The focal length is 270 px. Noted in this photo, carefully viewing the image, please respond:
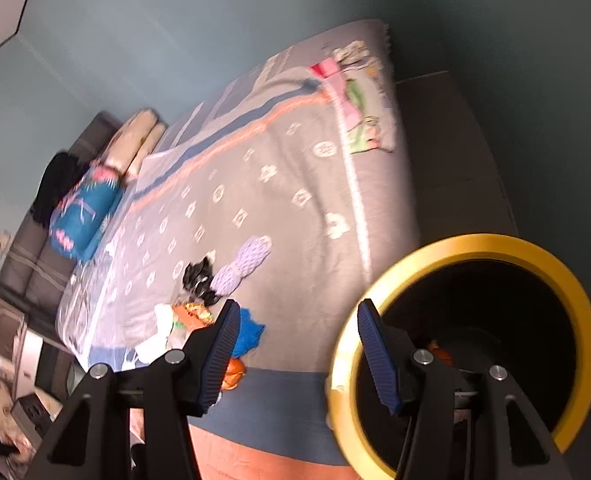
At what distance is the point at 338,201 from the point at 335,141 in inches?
5.94

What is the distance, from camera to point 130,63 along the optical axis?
1.44 metres

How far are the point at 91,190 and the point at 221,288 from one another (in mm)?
1502

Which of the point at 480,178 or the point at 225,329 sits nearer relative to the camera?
the point at 225,329

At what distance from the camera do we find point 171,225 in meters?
0.79

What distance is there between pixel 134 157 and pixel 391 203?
6.221 feet

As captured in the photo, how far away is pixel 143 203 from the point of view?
3.431ft

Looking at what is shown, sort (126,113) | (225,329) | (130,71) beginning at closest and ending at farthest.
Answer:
1. (225,329)
2. (130,71)
3. (126,113)

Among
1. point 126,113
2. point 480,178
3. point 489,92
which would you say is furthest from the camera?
point 126,113

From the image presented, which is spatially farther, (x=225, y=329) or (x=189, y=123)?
(x=189, y=123)

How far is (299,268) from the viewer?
42.9 cm

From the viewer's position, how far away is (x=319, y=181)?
0.48 m

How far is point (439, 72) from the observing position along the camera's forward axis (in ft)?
3.97

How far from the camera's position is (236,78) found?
1.53 metres

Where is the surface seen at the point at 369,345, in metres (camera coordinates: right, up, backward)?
(0.029, -0.042, -0.098)

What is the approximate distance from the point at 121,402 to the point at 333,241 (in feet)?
1.20

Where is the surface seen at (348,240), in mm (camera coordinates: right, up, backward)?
(80, -1, -399)

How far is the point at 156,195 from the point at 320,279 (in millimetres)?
894

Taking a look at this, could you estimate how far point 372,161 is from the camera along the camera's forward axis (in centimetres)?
48.3

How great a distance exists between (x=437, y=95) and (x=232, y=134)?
1084mm

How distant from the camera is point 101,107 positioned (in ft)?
6.05

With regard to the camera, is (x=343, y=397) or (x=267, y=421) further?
(x=267, y=421)

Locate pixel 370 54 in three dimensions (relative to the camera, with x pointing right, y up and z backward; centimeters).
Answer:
(24.5, 61.3, -71.2)
